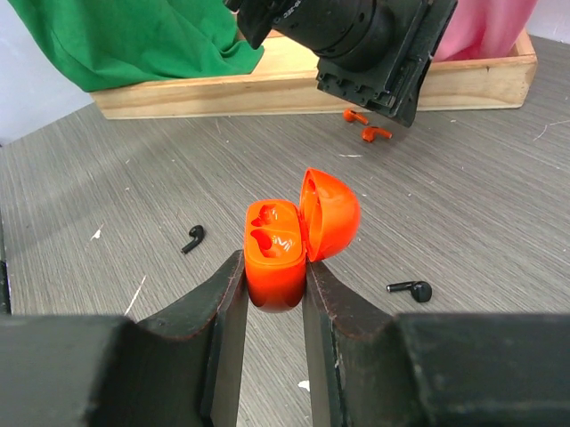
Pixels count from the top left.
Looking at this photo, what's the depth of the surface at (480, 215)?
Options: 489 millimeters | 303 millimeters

303 millimeters

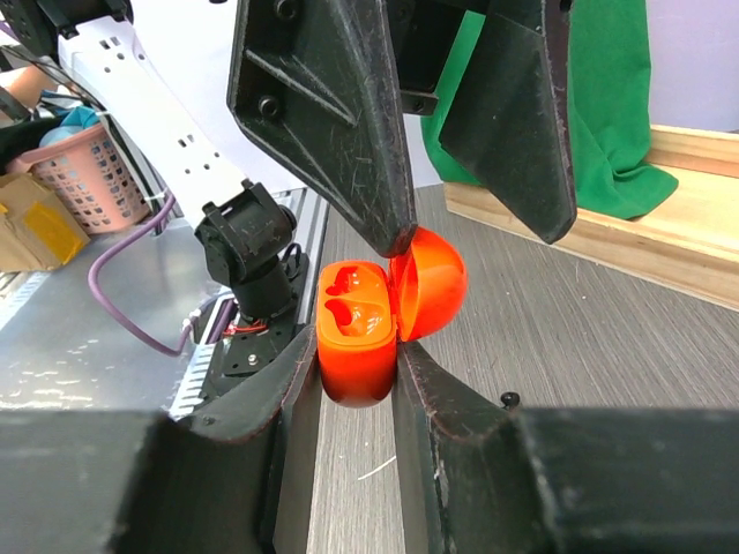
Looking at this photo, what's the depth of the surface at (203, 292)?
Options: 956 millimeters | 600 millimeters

600 millimeters

